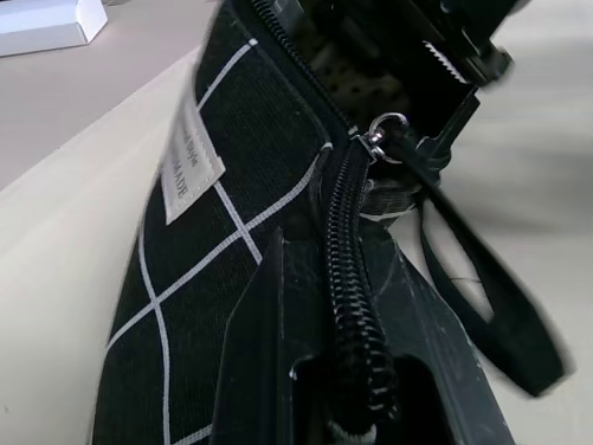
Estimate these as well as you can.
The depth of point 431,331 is 7 cm.
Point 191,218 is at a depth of 13 cm.
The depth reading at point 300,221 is 9 cm.
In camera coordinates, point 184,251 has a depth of 13 cm.
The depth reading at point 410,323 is 7 cm.
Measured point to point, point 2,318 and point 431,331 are 20 cm apart.
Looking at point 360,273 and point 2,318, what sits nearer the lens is point 360,273.
